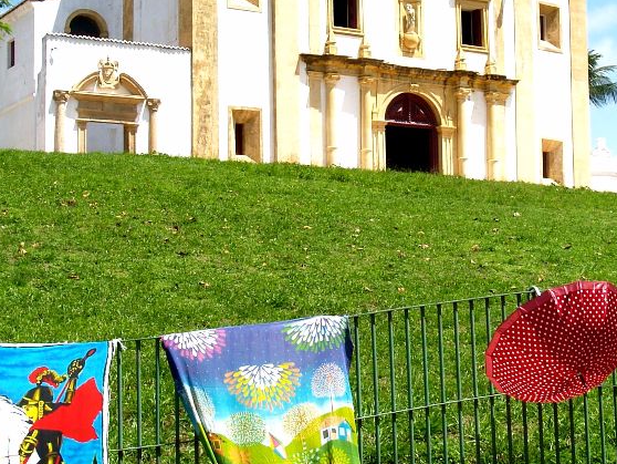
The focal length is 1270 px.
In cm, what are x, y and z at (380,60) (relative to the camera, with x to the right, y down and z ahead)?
(196, -464, 3414)

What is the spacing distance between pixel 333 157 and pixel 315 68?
241 centimetres

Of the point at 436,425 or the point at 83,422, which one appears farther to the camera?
the point at 436,425

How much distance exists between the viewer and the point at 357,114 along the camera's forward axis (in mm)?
33940

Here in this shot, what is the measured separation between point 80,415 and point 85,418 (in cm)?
3

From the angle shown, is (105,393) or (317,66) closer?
(105,393)

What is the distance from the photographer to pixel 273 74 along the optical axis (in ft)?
107

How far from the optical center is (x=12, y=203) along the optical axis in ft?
63.4

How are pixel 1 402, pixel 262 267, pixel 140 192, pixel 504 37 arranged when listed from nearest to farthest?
1. pixel 1 402
2. pixel 262 267
3. pixel 140 192
4. pixel 504 37

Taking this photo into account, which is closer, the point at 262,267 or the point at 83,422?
the point at 83,422

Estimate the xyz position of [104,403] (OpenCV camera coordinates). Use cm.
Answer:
(-93, 78, 594)

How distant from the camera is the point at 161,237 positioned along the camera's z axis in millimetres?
18269

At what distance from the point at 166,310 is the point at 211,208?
22.4ft

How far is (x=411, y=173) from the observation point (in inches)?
1127

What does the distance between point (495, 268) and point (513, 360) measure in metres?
11.6

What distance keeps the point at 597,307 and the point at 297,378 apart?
5.37 feet

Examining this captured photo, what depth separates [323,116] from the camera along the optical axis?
33.4m

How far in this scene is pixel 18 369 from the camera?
19.1ft

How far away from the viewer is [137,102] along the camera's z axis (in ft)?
101

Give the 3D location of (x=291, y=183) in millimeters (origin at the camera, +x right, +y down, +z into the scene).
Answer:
(-325, -941, 24446)

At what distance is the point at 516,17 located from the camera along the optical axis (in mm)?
36987

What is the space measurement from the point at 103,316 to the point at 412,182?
14.5 m

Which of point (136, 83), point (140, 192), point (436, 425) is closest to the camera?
point (436, 425)
